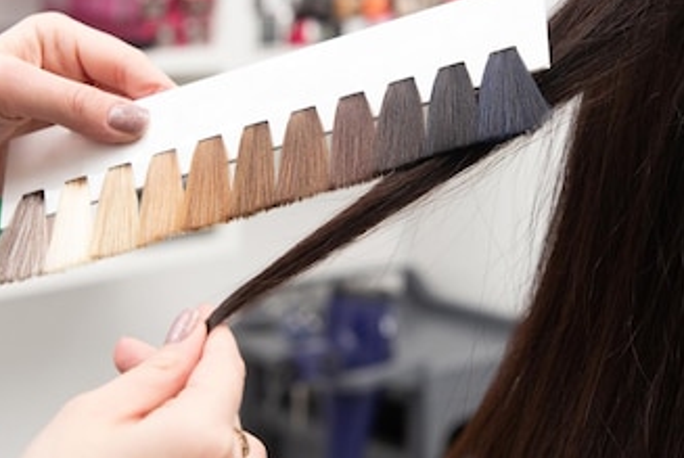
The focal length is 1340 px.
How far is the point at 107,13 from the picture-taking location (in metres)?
2.11

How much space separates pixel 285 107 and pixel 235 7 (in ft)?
4.80

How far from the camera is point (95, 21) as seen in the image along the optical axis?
2134 millimetres

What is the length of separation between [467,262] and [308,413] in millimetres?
665

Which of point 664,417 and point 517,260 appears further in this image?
point 517,260

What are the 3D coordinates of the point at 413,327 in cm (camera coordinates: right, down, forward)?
(14, 20, 267)

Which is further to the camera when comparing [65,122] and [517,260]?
[517,260]

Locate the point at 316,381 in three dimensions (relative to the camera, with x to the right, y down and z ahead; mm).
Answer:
(-42, 262, 2325)

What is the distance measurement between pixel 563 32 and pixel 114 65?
34 cm

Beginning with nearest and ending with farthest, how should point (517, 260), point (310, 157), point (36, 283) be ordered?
point (310, 157) → point (36, 283) → point (517, 260)

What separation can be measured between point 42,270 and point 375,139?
0.73ft

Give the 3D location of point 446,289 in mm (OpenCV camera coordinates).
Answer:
(231, 134, 2947)

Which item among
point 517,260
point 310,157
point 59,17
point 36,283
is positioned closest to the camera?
point 310,157

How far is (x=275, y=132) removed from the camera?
2.66ft

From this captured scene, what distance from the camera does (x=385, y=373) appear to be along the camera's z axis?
91.9 inches

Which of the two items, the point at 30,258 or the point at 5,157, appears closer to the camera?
the point at 30,258

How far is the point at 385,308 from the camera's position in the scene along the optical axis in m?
2.40

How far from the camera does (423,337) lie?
2.60m

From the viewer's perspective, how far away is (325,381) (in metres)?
2.31

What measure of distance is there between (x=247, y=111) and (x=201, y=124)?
0.11ft

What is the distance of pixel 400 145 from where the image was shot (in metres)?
0.77

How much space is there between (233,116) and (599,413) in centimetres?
29

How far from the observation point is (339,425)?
2338 mm
